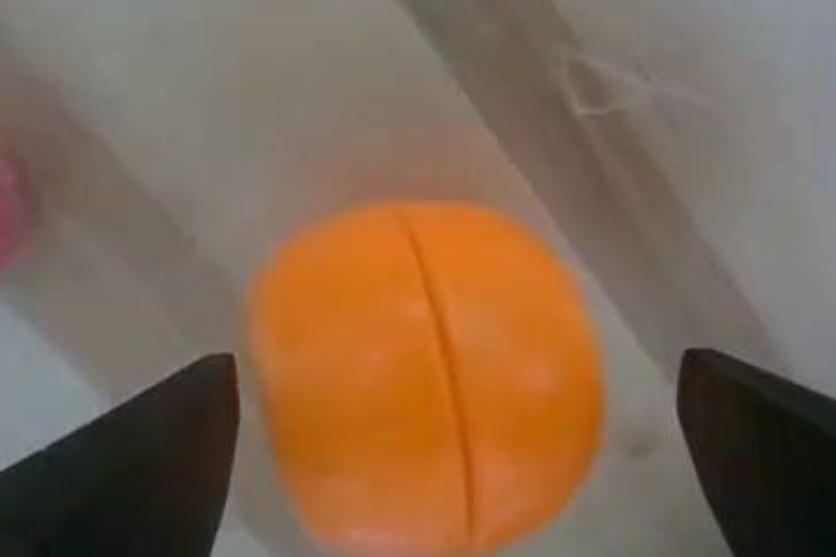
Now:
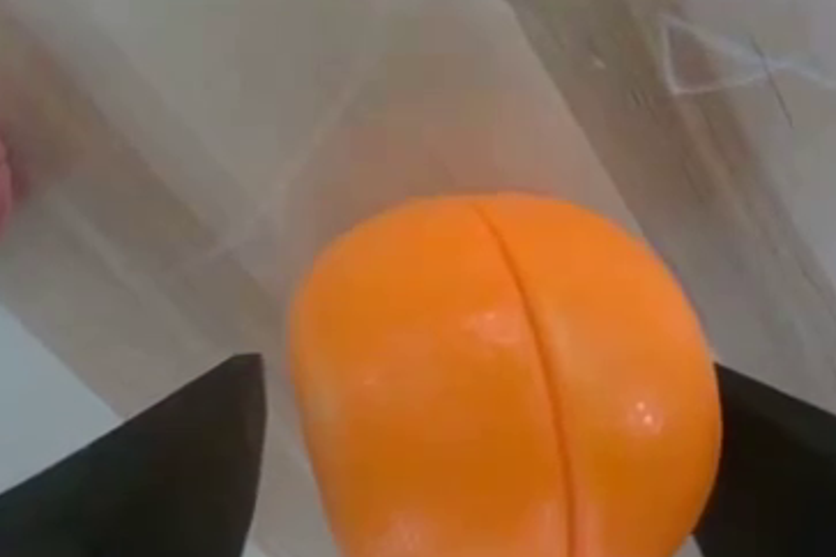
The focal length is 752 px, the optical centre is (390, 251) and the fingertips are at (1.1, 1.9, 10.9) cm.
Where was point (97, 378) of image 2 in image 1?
[89, 369]
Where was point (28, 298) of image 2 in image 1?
[35, 300]
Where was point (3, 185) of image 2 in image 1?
[17, 205]
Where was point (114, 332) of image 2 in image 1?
[106, 328]
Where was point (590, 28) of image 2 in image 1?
[502, 64]
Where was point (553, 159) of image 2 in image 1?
[481, 172]
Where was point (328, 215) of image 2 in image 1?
[286, 223]
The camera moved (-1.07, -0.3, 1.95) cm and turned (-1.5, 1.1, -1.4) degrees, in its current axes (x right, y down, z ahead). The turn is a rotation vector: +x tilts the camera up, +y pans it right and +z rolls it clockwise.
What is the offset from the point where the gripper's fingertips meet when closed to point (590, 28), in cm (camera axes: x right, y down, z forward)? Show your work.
In image 1: (502, 64)
Lens distortion: small
Corrected for the turn = (502, 64) rotated by (1.5, -1.1, 1.4) degrees = (493, 46)
Shift in x = 493 - 590 = -97 px
Pixels from centre = 493 - 390 = 103 px
Depth = (focal length * move right - pixels from centre * move ahead) / shift = (752 * (-1.07) - 103 * 1.95) / (-97) = (-804.64 - 200.85) / (-97) = -1005.49 / (-97) = 10.4 cm
Right of the camera = (x - centre x) * depth / focal length = (590 - 390) * 10.4 / 752 = 2.8 cm
Down from the camera = (y - centre y) * depth / focal length = (28 - 251) * 10.4 / 752 = -3.1 cm
Offset = (right, down, depth) - fingertips = (2.8, -3.1, 10.4) - (1.1, 1.9, 10.9) = (1.7, -5.0, -0.5) cm
Between the fingers? no
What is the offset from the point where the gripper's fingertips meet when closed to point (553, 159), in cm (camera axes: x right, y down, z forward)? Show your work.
In image 1: (481, 172)
Lens distortion: small
Corrected for the turn = (481, 172) rotated by (1.5, -1.1, 1.4) degrees = (469, 154)
Shift in x = 469 - 553 = -84 px
Pixels from centre = 469 - 390 = 79 px
Depth = (focal length * move right - pixels from centre * move ahead) / shift = (752 * (-1.07) - 79 * 1.95) / (-84) = (-804.64 - 154.05) / (-84) = -958.69 / (-84) = 11.4 cm
Right of the camera = (x - centre x) * depth / focal length = (553 - 390) * 11.4 / 752 = 2.5 cm
Down from the camera = (y - centre y) * depth / focal length = (159 - 251) * 11.4 / 752 = -1.4 cm
Offset = (right, down, depth) - fingertips = (2.5, -1.4, 11.4) - (1.1, 1.9, 10.9) = (1.4, -3.3, 0.5) cm
Between the fingers? no
